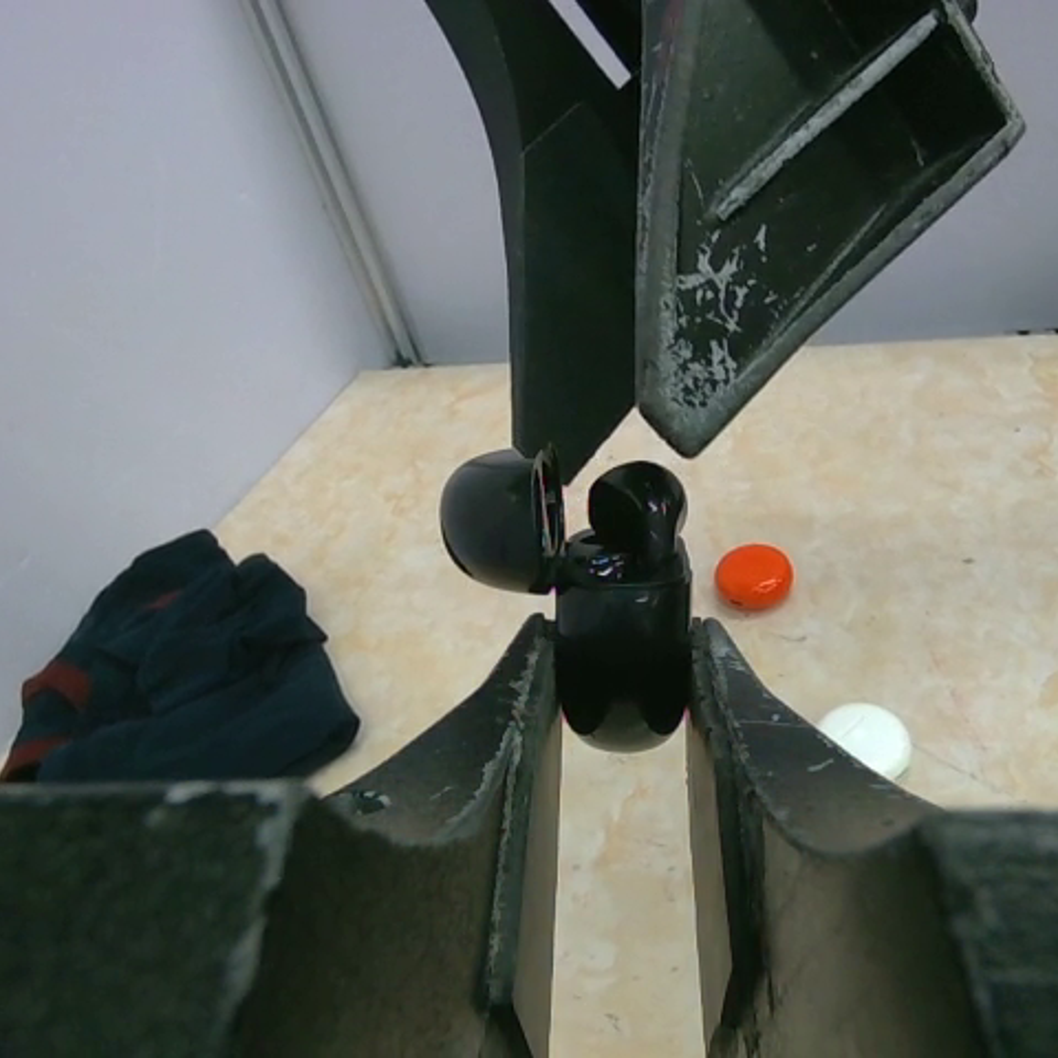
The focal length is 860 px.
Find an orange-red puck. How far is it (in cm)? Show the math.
Pixel: (757, 571)
Endpoints: (717, 577), (792, 577)
Apparent size = 792 - 717 = 75 px
Real size ≈ 4.6 cm
Distance = focal length * real size / apparent size = 860 * 4.6 / 75 = 52.7 cm
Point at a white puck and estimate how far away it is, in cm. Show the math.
Pixel: (869, 732)
Endpoints: (835, 710), (909, 759)
Apparent size = sqrt((909 - 835)^2 + (759 - 710)^2) = 89 px
Real size ≈ 4.2 cm
Distance = focal length * real size / apparent size = 860 * 4.2 / 89 = 40.6 cm
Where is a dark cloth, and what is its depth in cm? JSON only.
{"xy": [195, 673], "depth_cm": 53.1}
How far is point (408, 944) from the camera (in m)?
0.052
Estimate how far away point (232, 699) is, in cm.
52.1
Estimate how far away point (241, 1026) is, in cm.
3.2
